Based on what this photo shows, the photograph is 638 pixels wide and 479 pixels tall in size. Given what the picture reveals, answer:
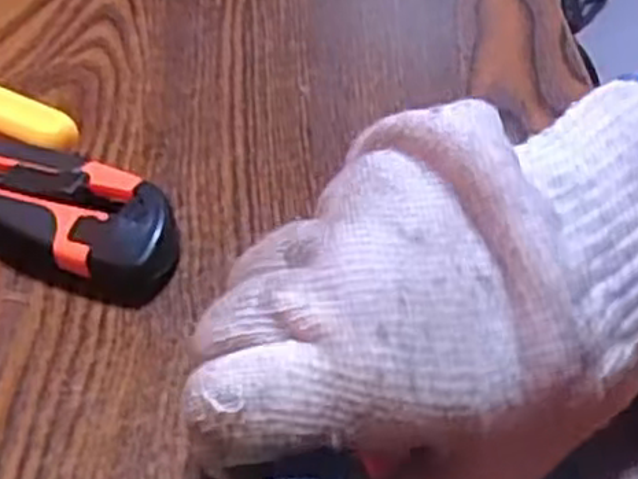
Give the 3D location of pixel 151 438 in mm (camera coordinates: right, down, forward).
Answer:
(-46, 55, 273)

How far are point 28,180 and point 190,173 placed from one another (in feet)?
0.18

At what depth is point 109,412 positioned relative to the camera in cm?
28.1

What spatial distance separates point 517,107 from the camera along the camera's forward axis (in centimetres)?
35.9

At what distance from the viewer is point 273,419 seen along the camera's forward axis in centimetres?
21.0

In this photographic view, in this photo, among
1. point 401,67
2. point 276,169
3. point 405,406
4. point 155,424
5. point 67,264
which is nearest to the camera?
point 405,406

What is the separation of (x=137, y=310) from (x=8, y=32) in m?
0.18

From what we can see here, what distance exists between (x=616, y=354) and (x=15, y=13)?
329mm

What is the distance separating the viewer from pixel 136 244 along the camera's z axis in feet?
1.00

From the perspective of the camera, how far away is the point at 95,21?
0.43 meters

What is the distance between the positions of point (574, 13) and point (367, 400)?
4.857 ft

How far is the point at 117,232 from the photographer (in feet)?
1.01

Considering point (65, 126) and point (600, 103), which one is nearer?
point (600, 103)

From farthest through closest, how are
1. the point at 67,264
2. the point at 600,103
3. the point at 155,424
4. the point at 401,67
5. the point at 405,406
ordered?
1. the point at 401,67
2. the point at 67,264
3. the point at 155,424
4. the point at 600,103
5. the point at 405,406

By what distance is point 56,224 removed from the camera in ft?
1.03

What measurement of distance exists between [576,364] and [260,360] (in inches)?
2.79

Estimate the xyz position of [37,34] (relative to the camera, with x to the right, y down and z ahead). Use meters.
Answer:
(-0.121, -0.088, 0.423)

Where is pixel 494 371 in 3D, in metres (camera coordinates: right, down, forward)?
(0.039, 0.029, 0.210)

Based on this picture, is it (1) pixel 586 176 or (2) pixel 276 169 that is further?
(2) pixel 276 169

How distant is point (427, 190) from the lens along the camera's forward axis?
0.23 meters

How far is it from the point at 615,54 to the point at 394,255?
1842 millimetres

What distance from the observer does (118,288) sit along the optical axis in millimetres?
305

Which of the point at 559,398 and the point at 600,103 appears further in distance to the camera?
the point at 600,103
